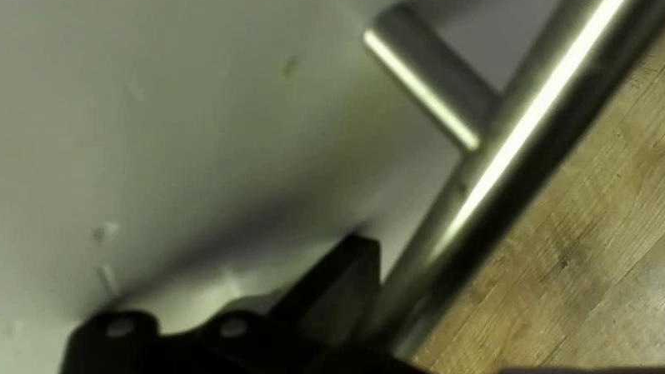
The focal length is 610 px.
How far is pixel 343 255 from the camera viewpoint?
0.137 m

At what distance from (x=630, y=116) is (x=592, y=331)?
36.1cm

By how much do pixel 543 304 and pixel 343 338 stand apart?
1019 mm

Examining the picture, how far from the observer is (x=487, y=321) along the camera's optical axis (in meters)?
1.145

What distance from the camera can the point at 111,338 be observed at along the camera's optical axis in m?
0.107

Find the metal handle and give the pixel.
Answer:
(526, 122)

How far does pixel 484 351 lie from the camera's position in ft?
3.822

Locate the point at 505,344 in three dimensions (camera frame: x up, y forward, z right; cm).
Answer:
(-29.6, 111.8, 32.4)

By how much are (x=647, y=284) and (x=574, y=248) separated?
0.127 metres

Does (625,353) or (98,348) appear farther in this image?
(625,353)

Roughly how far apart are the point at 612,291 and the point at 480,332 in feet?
1.018

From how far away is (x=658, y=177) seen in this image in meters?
0.831

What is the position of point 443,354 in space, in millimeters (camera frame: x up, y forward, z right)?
(-350, 1259, 233)

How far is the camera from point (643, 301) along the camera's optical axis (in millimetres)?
883

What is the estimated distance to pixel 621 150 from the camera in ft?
2.845

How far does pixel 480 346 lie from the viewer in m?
1.170
